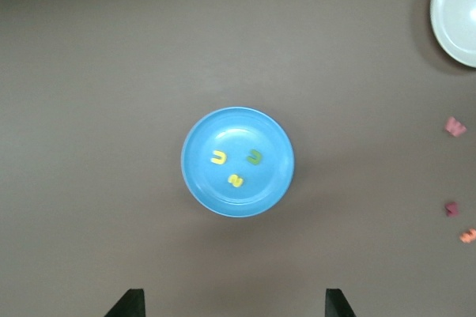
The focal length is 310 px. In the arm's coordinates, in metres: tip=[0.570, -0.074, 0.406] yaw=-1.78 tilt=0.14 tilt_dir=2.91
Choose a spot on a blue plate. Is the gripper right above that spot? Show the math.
Blue plate: pixel (238, 160)
Where the gripper would land: (250, 163)
Error right in the image ≈ -0.022 m
Error up in the image ≈ 0.007 m
Image right, in the arm's axes = (cos(yaw), sin(yaw)) = (cos(-1.78), sin(-1.78)) = (-0.208, -0.978)
Image up, in the arm's axes = (-sin(yaw), cos(yaw)) = (0.978, -0.208)
Move = error right * image right + error up * image up = -0.022 * (-0.208, -0.978) + 0.007 * (0.978, -0.208) = (0.011, 0.020) m
Goal = tip + move = (0.570, -0.074) + (0.011, 0.020) = (0.581, -0.054) m
Length of the move = sqrt(0.011^2 + 0.020^2) = 0.023 m
Lined up (within 0.02 m)? 0.023 >= 0.02, so no
